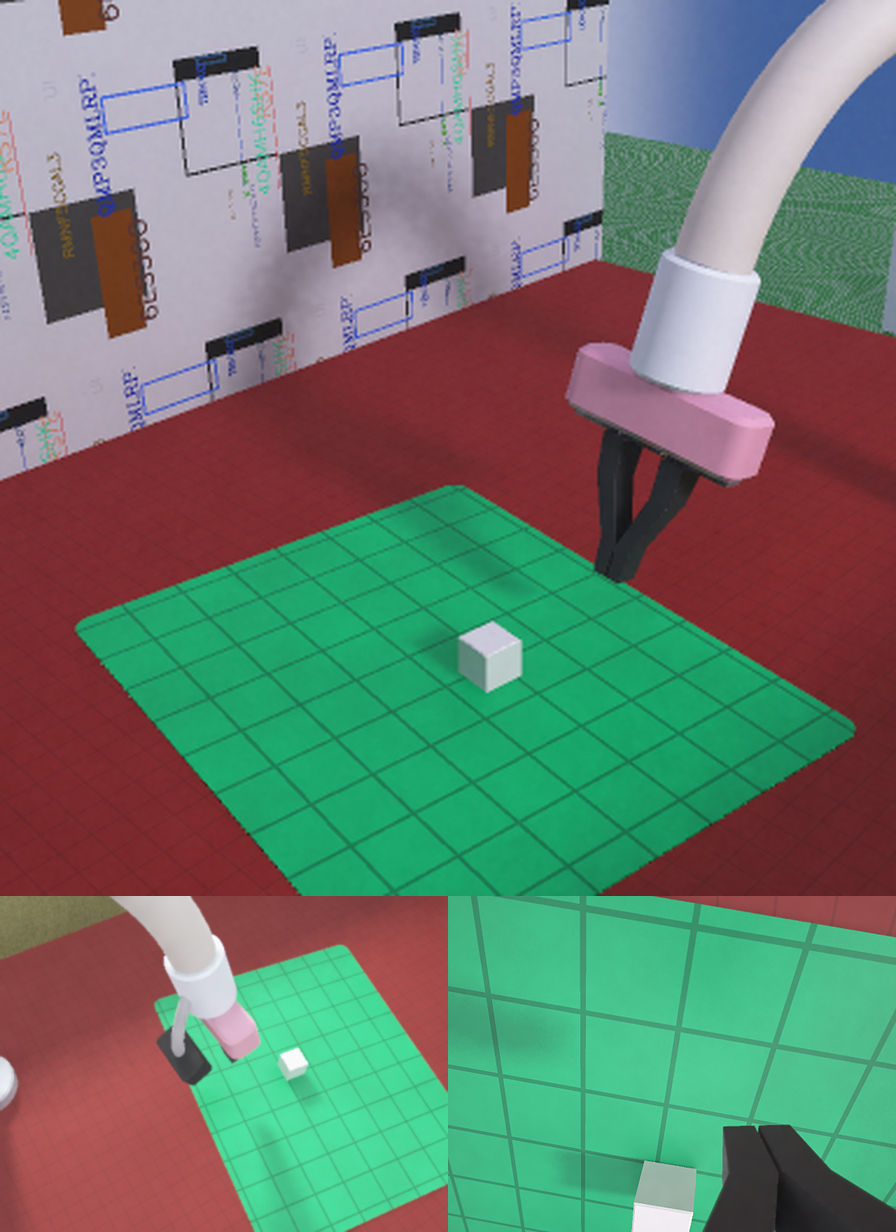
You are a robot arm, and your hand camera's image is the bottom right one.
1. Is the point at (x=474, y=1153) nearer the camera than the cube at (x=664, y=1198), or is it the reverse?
The cube at (x=664, y=1198)
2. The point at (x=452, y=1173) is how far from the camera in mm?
222 mm
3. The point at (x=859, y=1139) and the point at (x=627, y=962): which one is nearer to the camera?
The point at (x=627, y=962)
